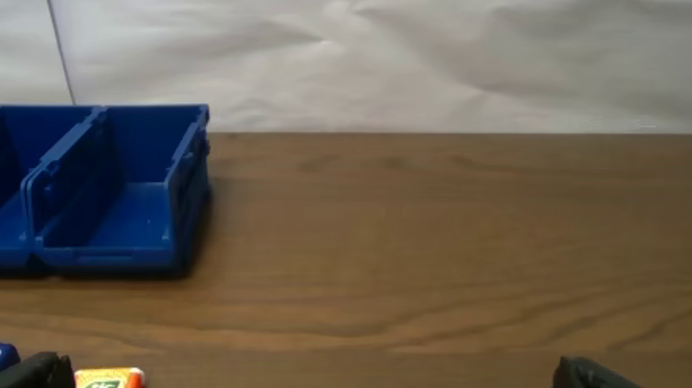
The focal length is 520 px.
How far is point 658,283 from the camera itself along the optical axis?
390 mm

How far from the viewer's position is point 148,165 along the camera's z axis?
48.7cm

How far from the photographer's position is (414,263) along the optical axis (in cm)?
39.6

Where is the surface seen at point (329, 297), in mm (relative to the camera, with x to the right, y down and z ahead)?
(-12, 72, 357)

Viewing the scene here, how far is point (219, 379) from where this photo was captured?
292mm

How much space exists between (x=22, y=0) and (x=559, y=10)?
1.875ft

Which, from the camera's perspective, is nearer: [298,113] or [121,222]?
[121,222]

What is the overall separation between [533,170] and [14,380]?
0.529 metres

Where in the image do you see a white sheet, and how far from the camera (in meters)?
(415, 22), 0.559 meters

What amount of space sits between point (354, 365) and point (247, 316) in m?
0.079

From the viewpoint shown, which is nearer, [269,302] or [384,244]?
[269,302]

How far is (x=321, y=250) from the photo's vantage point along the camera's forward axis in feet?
1.322

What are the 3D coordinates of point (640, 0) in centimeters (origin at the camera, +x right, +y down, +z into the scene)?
(31.1, -20.4, 56.1)

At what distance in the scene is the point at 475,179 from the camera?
517 mm

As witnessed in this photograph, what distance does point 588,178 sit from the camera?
0.530 m

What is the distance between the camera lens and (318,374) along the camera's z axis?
29.9 centimetres

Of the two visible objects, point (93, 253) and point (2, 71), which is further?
point (2, 71)

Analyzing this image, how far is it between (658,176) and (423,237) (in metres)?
0.282
